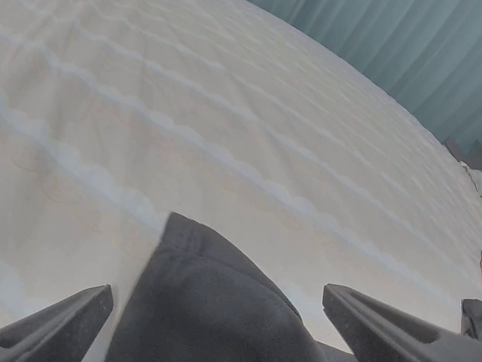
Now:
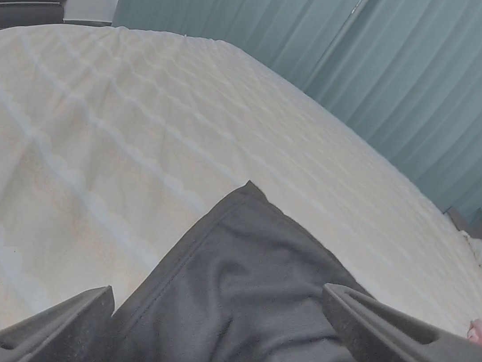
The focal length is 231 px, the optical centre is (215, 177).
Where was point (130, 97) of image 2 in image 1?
[97, 36]
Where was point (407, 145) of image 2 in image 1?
[403, 76]
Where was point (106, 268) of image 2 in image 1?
[90, 232]
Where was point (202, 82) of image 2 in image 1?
[180, 16]
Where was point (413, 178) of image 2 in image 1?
[409, 110]
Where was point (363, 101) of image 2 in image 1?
[353, 32]
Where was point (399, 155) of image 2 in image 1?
[394, 86]
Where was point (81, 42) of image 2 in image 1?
out of view
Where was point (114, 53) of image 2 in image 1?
out of view
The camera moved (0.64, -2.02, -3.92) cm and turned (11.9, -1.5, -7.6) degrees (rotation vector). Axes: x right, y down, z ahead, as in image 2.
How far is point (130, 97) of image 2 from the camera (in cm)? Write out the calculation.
Match in image 1: (97, 36)
Lens distortion: too large to triangulate
Depth by eye ≈ 31.1 cm
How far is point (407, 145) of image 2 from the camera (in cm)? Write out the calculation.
Match in image 1: (403, 76)
Lens distortion: too large to triangulate
Depth by eye ≈ 110.6 cm
